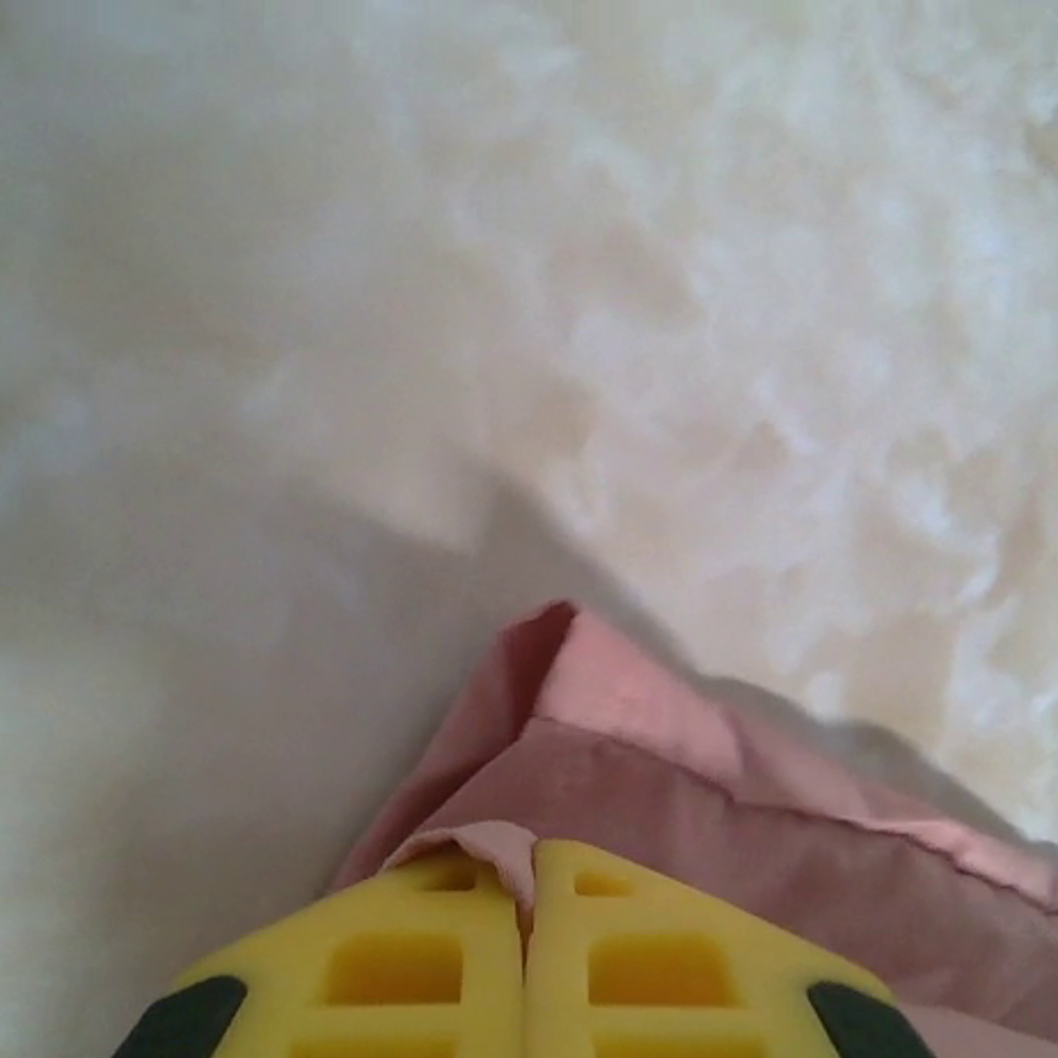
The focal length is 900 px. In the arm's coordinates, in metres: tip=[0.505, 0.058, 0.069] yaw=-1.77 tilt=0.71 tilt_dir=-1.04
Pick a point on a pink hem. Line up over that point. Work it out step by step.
Pink hem: at (502, 850)
Going straight down, the gripper lands at: (342, 780)
Error right in the image ≈ -0.006 m (as if seen from straight overhead; perspective puts the point's pixel right of the landing spot)
Error up in the image ≈ 0.007 m (as if seen from straight overhead; perspective puts the point's pixel below the landing spot)
Image right, in the arm's axes = (cos(yaw), sin(yaw)) = (cos(-1.77), sin(-1.77)) = (-0.198, -0.980)
Image up, in the arm's axes = (-sin(yaw), cos(yaw)) = (0.980, -0.198)
Move = error right * image right + error up * image up = -0.006 * (-0.198, -0.980) + 0.007 * (0.980, -0.198) = (0.008, 0.004) m
New position = tip + move = (0.505, 0.058) + (0.008, 0.004) = (0.513, 0.062) m
Length of the move = sqrt(0.008^2 + 0.004^2) = 0.009 m
Lined up before moving (within 0.02 m)? 0.009 < 0.02, so yes
